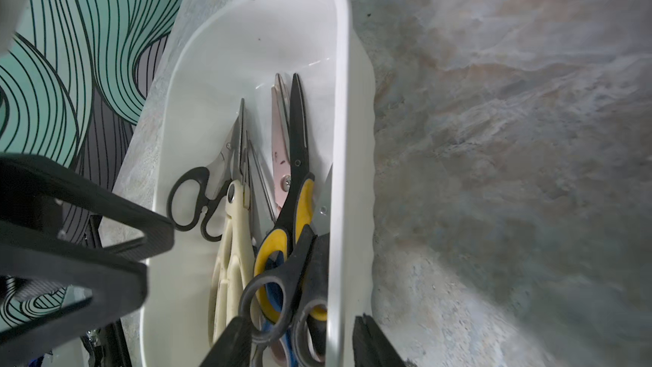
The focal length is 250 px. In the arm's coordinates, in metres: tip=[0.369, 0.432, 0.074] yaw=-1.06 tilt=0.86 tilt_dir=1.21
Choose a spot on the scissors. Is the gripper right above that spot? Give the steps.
Scissors: pixel (213, 176)
Spot straight below the gripper: (371, 291)
Offset right in the image ≈ -0.132 m
Offset up in the image ≈ 0.078 m
Image right, in the arm's axes = (cos(yaw), sin(yaw)) = (cos(-1.06), sin(-1.06)) = (0.489, -0.872)
Image up, in the arm's axes = (-sin(yaw), cos(yaw)) = (0.872, 0.489)
Move = offset right × image right + offset up × image up = -0.132 × (0.489, -0.872) + 0.078 × (0.872, 0.489) = (0.003, 0.153) m
New position = tip + move = (0.369, 0.432) + (0.003, 0.153) = (0.372, 0.585) m
Distance to move = √(0.003² + 0.153²) = 0.153 m
Lined up (within 0.02 m)? 0.153 ≥ 0.02, so no
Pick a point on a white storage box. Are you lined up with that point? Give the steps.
White storage box: pixel (284, 30)
Spot straight below the gripper: (371, 291)
Offset right in the image ≈ -0.043 m
Offset up in the image ≈ 0.164 m
Image right, in the arm's axes = (cos(yaw), sin(yaw)) = (cos(-1.06), sin(-1.06)) = (0.489, -0.872)
Image up, in the arm's axes = (-sin(yaw), cos(yaw)) = (0.872, 0.489)
Move = offset right × image right + offset up × image up = -0.043 × (0.489, -0.872) + 0.164 × (0.872, 0.489) = (0.122, 0.118) m
New position = tip + move = (0.369, 0.432) + (0.122, 0.118) = (0.491, 0.550) m
Distance to move = √(0.122² + 0.118²) = 0.170 m
Lined up (within 0.02 m)? 0.170 ≥ 0.02, so no
